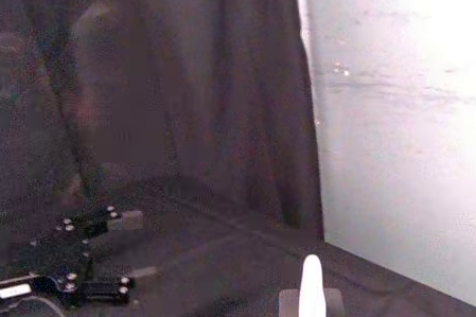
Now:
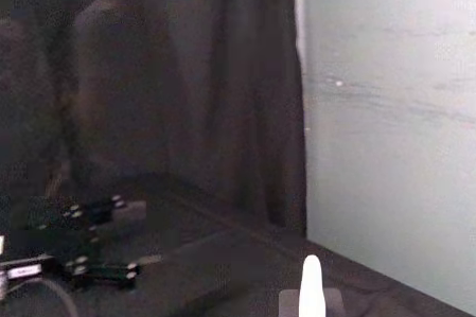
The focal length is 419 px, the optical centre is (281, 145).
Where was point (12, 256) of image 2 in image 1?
[0, 276]
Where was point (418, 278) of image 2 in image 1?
[441, 272]
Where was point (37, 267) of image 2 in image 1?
[27, 286]
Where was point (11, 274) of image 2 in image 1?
[1, 294]
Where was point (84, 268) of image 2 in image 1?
[73, 286]
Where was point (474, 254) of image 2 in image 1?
out of view
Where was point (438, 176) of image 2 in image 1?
[456, 164]
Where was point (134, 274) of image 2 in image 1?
[126, 288]
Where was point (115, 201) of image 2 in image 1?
[109, 212]
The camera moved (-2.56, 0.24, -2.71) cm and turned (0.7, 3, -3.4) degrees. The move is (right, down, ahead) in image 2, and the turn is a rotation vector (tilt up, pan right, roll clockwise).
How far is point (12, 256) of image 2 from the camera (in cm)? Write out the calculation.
Match in image 1: (0, 276)
Lens distortion: small
Without the rotation = (0, 276) rotated by (-0.7, -3, 3.4) degrees = (-42, 268)
Disparity in x = -42 - 12 = -54 px
Pixels from centre = -42 - 281 = -323 px
Depth = (focal length × move right - pixels from centre × move ahead) / disparity = (419 × (-2.56) - (-323) × (-2.71)) / (-54) = (-1072.64 - 875.33) / (-54) = -1947.97 / (-54) = 36.1 cm
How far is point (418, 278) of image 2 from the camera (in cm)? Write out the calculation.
Match in image 1: (441, 272)
Lens distortion: small
Without the rotation = (441, 272) rotated by (-0.7, -3, 3.4) degrees = (409, 284)
Disparity in x = 409 - 418 = -9 px, too small to triangulate
Depth ≈ 85.3 cm
